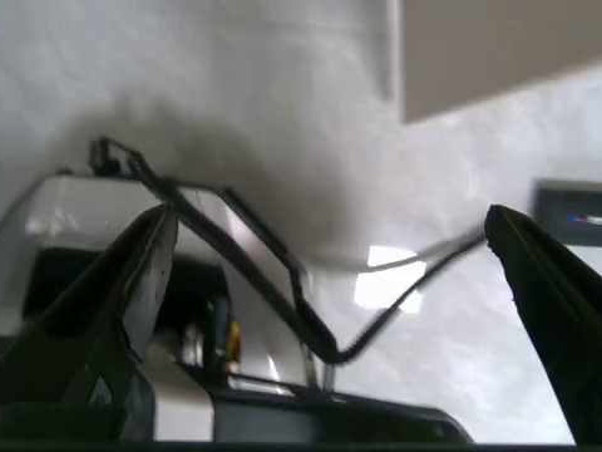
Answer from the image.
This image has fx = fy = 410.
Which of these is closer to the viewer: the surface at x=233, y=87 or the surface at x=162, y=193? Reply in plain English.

Going with the surface at x=162, y=193.

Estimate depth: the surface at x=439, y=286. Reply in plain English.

The camera is 76.3 cm from the surface at x=439, y=286.

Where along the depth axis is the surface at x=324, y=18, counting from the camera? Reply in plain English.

It's about 69.2 cm away.

